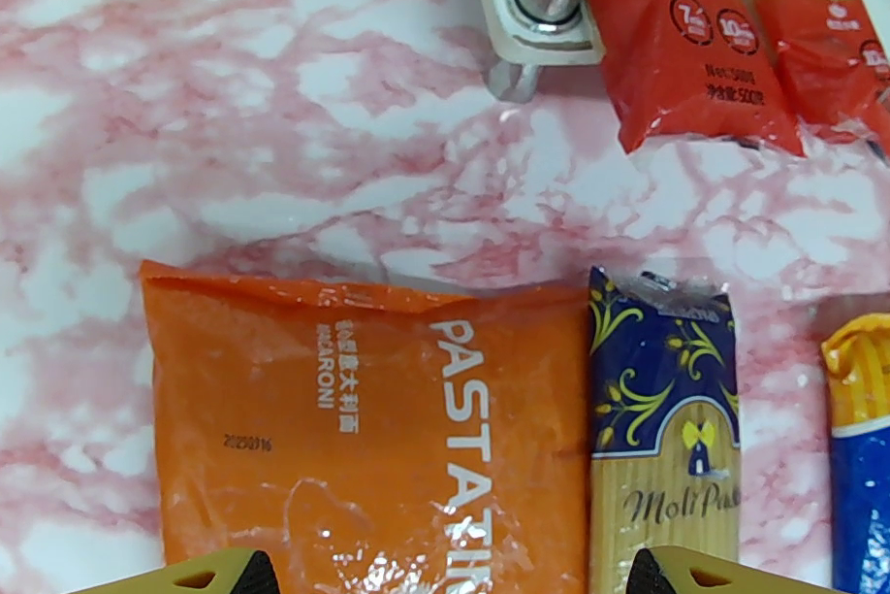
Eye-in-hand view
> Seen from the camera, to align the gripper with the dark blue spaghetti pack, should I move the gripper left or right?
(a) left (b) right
(b) right
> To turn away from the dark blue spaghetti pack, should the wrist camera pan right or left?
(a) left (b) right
(a) left
